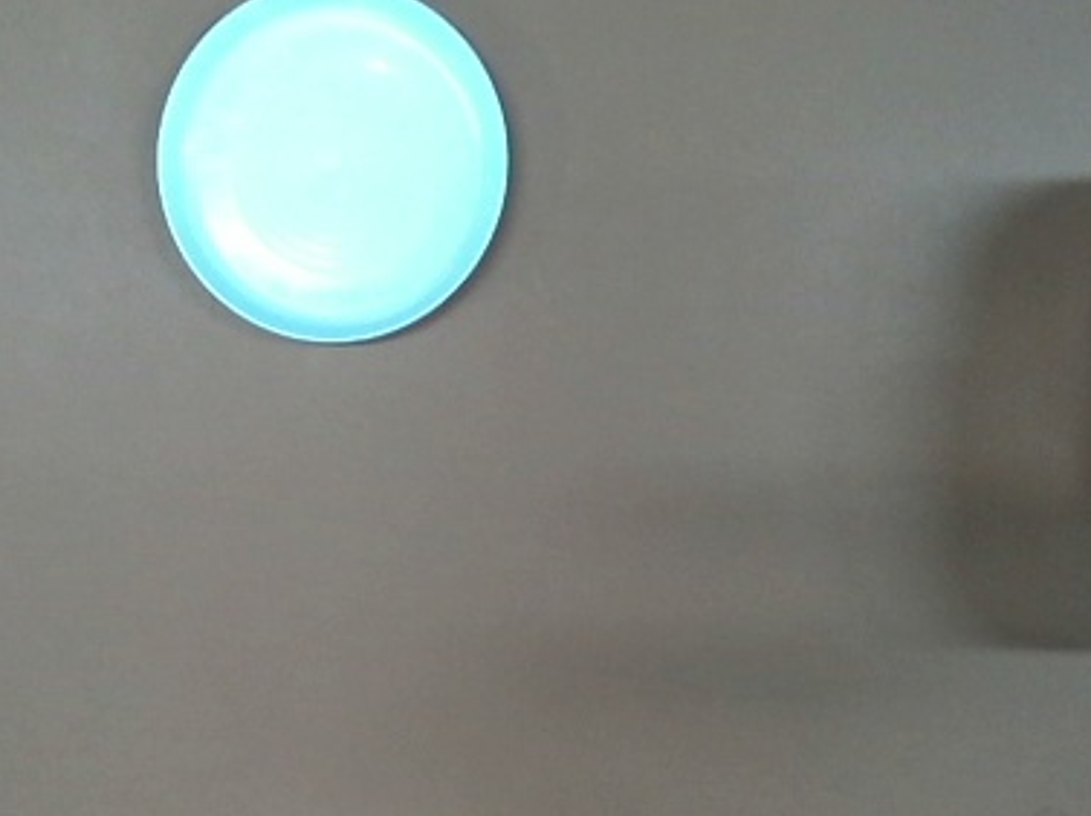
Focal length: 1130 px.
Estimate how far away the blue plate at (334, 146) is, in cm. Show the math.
Physical span ≈ 18.4 cm
Opposite edges: (160, 160), (507, 160)
Span in the image = 507 − 160 = 347 px
Depth = focal length × physical span / span in the image = 1130 × 18.4 / 347 = 59.9 cm
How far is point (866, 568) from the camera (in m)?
0.63
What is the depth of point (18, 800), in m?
0.67
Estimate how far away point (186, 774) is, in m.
0.67
